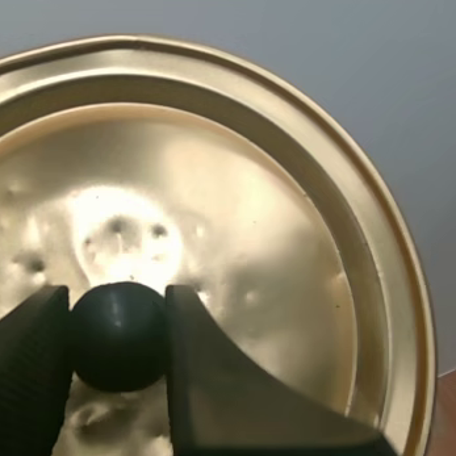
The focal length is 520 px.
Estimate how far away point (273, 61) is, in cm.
30.1
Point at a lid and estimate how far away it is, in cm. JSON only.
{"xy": [82, 166], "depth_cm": 15.1}
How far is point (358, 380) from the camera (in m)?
0.14
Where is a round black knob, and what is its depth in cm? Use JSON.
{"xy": [117, 321], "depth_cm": 11.9}
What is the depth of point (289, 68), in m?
0.30
